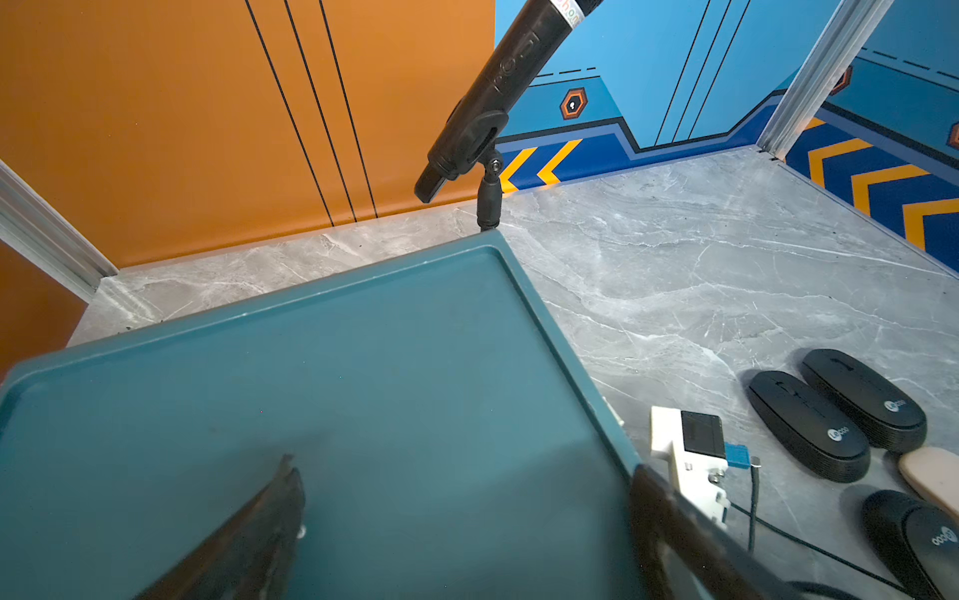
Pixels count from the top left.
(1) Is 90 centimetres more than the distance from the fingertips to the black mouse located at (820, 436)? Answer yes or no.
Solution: Yes
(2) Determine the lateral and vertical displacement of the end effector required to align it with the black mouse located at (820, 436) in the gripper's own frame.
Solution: Right 30.9 centimetres, then down 14.9 centimetres
